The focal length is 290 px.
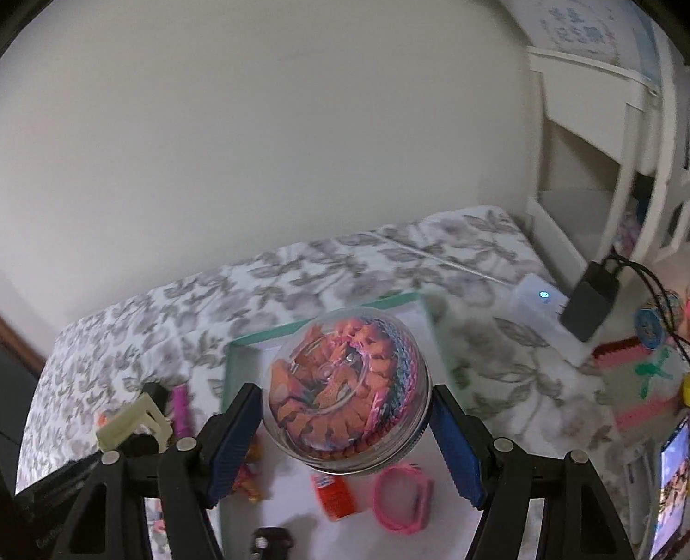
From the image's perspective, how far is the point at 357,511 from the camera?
0.18m

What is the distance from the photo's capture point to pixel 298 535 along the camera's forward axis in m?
0.17

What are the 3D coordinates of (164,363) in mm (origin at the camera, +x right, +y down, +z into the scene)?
(-275, 119, 354)

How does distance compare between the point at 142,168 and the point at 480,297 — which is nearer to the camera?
the point at 480,297

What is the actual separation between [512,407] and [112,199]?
676 millimetres

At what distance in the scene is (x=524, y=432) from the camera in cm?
19.0

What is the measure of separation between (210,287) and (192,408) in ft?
0.72

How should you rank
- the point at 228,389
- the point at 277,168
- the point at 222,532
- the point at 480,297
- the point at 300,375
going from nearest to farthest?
1. the point at 300,375
2. the point at 222,532
3. the point at 228,389
4. the point at 480,297
5. the point at 277,168

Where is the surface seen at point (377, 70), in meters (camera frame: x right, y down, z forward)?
(0.044, -0.285, 0.306)

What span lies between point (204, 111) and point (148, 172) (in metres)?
0.15

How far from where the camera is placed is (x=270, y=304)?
1.251 ft

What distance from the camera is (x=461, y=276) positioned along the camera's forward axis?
0.33m

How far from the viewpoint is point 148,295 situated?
1.634ft

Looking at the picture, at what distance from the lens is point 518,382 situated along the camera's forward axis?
0.23 meters

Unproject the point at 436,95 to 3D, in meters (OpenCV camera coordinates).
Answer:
(0.128, -0.264, 0.326)

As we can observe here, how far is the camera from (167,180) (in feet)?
1.26

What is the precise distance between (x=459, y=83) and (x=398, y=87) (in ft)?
0.29

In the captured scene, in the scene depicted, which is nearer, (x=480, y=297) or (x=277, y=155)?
(x=480, y=297)

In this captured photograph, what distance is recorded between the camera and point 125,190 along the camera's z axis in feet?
1.25

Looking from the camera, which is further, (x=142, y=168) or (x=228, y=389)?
(x=142, y=168)

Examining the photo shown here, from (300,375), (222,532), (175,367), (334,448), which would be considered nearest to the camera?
(334,448)

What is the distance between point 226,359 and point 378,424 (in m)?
0.26

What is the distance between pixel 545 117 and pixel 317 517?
0.58 m
